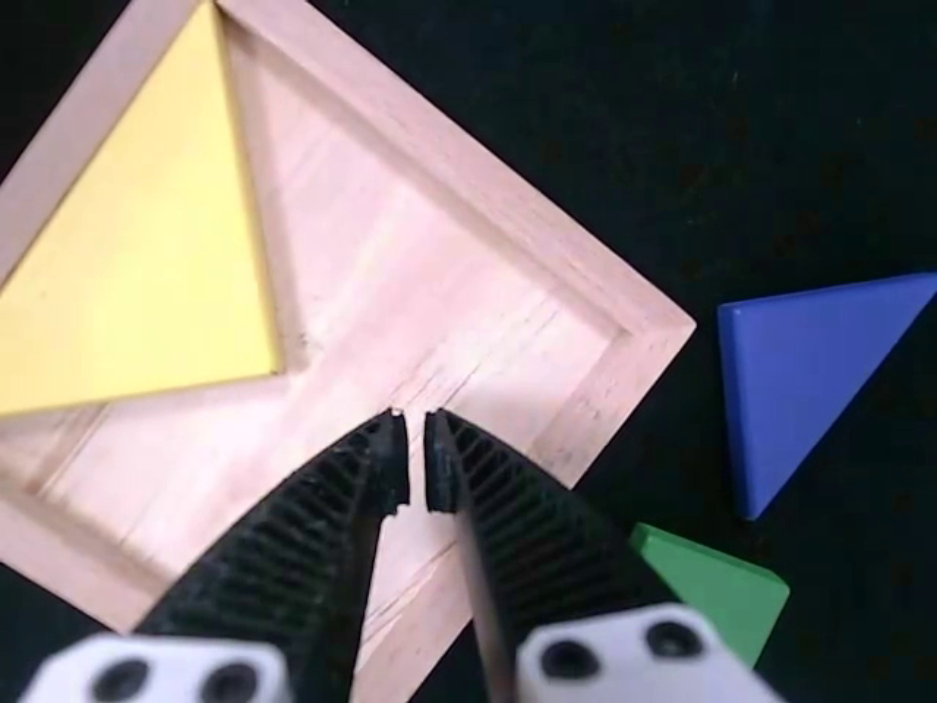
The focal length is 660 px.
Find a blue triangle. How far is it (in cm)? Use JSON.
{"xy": [805, 368], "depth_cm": 14.1}
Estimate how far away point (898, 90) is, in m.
0.143
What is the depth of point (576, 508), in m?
0.102
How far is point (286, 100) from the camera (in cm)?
13.0
